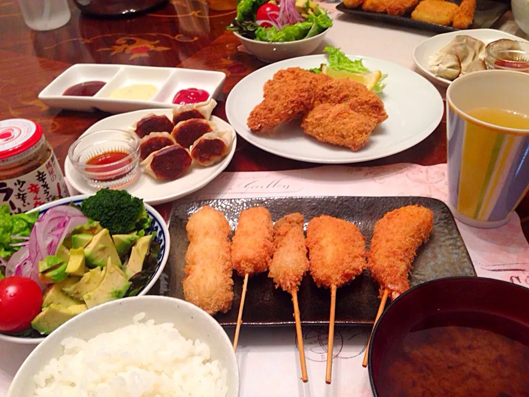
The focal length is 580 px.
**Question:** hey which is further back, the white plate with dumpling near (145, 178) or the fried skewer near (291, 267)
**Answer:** the white plate with dumpling

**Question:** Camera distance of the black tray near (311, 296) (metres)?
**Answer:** 0.477 metres

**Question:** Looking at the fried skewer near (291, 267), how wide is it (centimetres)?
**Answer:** 3.3 centimetres

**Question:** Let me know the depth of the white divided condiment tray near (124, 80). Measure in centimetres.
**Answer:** 77.0 centimetres

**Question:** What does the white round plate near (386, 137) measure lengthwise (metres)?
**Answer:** 0.240 metres

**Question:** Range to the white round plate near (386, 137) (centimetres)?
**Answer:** 62.8 centimetres

